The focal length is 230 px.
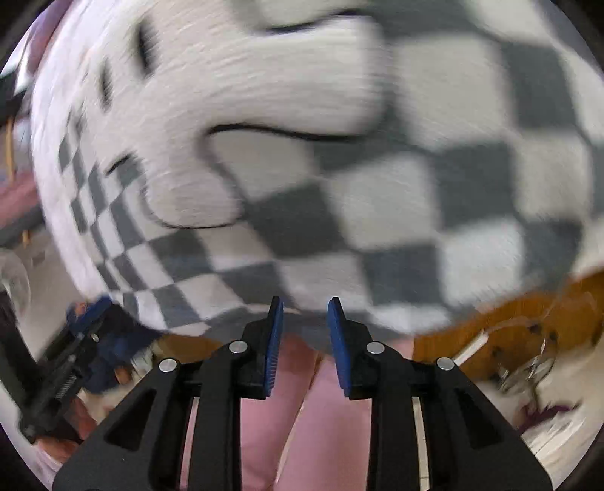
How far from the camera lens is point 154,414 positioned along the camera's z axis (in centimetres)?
4.1

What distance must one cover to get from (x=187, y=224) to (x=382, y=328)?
17.6cm

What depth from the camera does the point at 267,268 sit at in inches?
6.61

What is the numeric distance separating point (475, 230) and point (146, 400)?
0.583 feet

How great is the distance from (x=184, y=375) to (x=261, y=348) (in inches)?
1.17

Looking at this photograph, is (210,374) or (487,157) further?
(487,157)

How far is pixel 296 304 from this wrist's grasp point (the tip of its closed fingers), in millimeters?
39

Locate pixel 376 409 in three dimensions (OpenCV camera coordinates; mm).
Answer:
(20, 45, 50)

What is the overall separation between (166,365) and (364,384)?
6.5 cm

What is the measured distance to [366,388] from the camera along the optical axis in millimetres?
60

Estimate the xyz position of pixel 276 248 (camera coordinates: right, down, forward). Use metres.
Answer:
(-0.018, 0.003, 0.162)

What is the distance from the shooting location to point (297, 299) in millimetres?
167

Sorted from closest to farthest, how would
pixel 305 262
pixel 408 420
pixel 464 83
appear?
pixel 408 420 < pixel 464 83 < pixel 305 262

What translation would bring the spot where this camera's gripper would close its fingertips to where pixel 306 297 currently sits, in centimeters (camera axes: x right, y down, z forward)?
(0.2, 0.2, 3.7)

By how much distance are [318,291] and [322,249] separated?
3.3cm

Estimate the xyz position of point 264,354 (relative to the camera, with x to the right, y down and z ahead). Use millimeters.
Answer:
(-13, 38, 73)

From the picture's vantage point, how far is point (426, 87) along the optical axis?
0.089m

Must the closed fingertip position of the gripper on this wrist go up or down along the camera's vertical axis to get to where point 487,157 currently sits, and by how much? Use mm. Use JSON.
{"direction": "up", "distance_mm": 85}

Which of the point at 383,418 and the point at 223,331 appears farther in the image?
the point at 223,331

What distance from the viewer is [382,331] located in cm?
16.9

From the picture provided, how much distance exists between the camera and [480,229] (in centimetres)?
11.3

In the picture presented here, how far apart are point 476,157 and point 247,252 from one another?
0.165 meters

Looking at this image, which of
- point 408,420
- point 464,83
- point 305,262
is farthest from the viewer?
point 305,262

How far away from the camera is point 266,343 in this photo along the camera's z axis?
7.9cm

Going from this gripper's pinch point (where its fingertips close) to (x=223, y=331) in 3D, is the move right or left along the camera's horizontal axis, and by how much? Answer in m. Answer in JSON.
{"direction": "left", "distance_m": 0.069}

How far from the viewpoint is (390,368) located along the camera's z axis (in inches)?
2.44

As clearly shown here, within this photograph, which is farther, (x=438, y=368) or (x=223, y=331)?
(x=223, y=331)
